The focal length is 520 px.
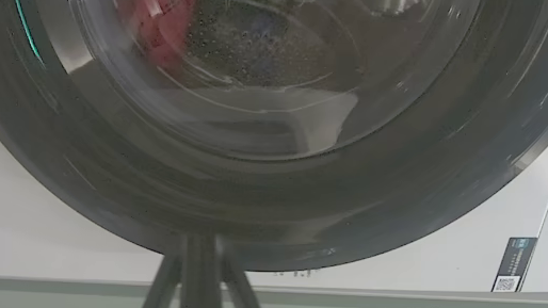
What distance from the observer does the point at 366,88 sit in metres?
0.472

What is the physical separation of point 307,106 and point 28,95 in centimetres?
24.2

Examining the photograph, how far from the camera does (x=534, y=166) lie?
19.07 inches

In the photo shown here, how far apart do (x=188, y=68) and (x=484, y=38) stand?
25.7 cm

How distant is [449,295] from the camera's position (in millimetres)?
568

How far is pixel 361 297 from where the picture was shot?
0.576m

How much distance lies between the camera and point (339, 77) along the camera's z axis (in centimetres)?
48.5

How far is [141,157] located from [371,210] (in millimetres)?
208

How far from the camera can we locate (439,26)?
0.429 m

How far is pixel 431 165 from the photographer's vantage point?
1.480ft

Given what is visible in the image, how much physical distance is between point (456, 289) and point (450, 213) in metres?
0.132

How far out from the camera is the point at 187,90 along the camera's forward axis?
50.6 centimetres

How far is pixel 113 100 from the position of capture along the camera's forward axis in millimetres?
459

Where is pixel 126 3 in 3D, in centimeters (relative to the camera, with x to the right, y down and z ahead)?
(-14.1, -14.3, 51.0)

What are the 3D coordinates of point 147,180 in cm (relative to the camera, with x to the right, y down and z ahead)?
(-11.3, 2.3, 46.3)

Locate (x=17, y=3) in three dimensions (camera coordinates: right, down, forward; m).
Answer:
(-0.197, -0.117, 0.401)

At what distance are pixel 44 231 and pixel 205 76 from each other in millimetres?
234

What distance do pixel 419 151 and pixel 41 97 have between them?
1.035ft
